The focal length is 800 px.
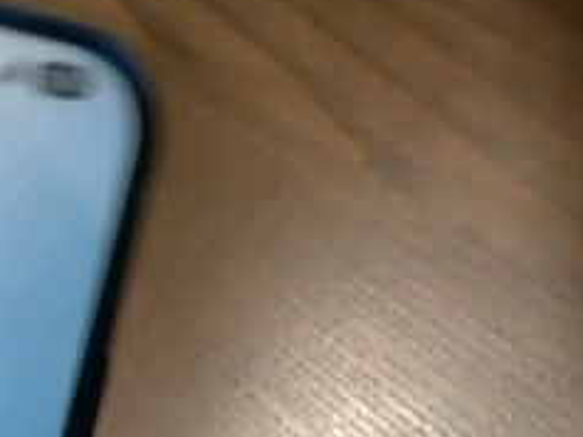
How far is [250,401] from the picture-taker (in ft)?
0.842

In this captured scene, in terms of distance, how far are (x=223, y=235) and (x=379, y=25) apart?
78 millimetres

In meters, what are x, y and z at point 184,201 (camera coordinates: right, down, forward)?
(-0.036, -0.006, 0.264)

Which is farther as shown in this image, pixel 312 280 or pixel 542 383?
pixel 312 280

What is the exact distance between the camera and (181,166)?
0.264 meters

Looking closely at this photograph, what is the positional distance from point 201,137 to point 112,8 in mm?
58

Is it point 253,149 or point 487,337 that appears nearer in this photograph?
point 487,337

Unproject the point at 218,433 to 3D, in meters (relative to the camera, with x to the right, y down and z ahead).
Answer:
(-0.024, 0.070, 0.262)

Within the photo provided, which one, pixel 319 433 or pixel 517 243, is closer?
pixel 517 243

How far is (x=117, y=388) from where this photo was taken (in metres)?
0.280

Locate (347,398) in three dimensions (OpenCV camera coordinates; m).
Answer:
(0.015, 0.053, 0.243)

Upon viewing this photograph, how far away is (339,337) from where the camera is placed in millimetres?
243

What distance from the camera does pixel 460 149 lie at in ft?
0.747

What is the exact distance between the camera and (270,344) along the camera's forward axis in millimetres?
253

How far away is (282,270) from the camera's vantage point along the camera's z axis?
0.250 m

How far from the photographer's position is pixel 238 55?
25.4 cm

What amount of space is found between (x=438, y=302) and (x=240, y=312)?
61 millimetres

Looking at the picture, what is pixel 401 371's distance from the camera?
0.774 feet

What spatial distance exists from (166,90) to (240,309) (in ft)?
0.251

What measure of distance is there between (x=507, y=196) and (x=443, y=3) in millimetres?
54

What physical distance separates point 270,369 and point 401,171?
7.2cm
